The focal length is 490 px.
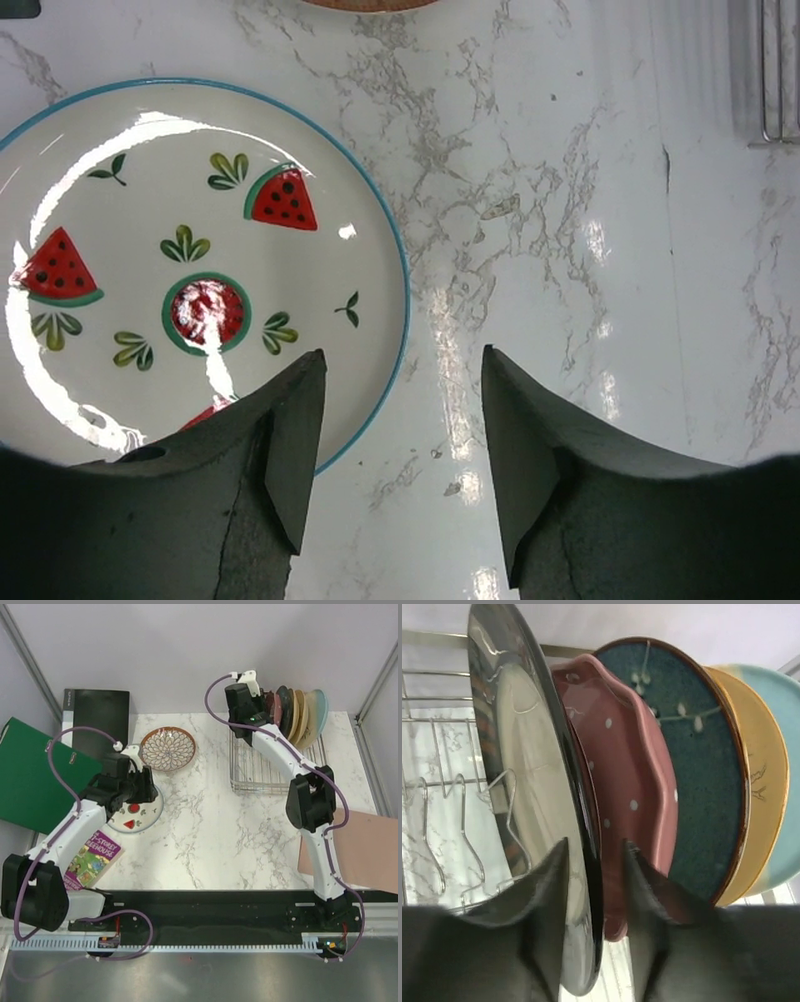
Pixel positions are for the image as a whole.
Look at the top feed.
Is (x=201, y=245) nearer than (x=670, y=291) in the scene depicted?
Yes

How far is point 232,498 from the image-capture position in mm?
72

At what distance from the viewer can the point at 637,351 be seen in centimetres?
31.2

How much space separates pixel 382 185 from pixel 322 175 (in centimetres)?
3.3

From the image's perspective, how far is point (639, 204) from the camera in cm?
30.3

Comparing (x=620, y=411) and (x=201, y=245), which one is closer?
(x=201, y=245)

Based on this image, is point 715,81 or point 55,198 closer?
point 55,198

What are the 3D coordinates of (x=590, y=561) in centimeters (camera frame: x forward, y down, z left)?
(6.5, 3.5, -2.4)

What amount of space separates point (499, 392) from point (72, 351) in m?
0.215

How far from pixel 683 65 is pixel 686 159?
0.057 meters

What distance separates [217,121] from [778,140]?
13.90 inches

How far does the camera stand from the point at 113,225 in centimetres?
23.4

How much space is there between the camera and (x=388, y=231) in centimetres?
26.0

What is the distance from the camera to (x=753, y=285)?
330 millimetres

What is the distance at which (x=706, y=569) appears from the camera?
4.3 cm

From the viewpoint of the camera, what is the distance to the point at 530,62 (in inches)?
10.96

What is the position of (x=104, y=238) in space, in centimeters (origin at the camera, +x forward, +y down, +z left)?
(23.3, -3.1, 14.5)
